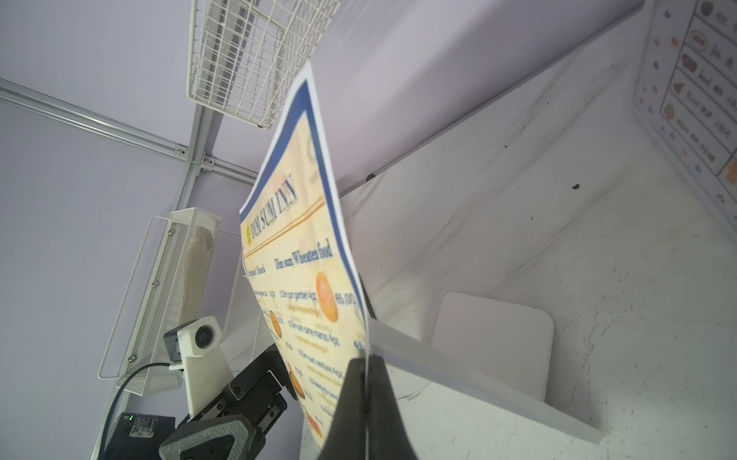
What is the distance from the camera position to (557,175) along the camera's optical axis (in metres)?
0.325

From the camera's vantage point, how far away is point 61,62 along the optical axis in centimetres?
45.1

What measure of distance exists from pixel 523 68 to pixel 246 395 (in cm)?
55.9

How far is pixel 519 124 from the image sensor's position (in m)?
0.382

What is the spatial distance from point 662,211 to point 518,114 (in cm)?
20.8

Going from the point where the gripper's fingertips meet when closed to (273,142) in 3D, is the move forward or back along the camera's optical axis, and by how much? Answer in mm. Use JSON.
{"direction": "forward", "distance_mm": 20}

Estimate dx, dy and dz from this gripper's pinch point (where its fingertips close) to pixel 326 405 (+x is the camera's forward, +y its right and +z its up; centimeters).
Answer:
(3.5, -1.9, -3.5)

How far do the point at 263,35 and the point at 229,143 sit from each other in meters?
0.360

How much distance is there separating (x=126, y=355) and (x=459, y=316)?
2.143ft

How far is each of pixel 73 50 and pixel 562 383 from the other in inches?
32.53

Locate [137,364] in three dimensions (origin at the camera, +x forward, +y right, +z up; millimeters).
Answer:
(533, -466, -270)

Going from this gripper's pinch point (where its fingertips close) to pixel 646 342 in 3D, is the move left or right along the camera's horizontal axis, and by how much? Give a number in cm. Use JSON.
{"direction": "right", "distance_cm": 25.7}

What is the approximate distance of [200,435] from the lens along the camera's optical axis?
20.2cm

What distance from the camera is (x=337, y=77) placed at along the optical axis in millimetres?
444

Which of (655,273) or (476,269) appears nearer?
(655,273)

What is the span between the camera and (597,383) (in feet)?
0.834

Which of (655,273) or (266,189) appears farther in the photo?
(655,273)

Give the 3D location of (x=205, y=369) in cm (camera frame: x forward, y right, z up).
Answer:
(26.8, -16.4, -14.0)

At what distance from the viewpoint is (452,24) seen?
351 millimetres

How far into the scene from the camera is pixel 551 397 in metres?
0.280

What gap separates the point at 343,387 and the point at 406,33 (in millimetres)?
422

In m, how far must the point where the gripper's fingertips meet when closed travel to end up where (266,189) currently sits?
0.093

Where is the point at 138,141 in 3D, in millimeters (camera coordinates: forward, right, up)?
(610, -533, 184)

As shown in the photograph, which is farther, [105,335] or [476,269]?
[105,335]

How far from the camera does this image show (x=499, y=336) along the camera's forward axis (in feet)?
1.102

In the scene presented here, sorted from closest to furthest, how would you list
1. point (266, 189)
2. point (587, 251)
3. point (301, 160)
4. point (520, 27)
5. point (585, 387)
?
point (301, 160) → point (266, 189) → point (585, 387) → point (587, 251) → point (520, 27)

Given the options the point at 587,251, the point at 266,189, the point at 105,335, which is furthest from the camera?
the point at 105,335
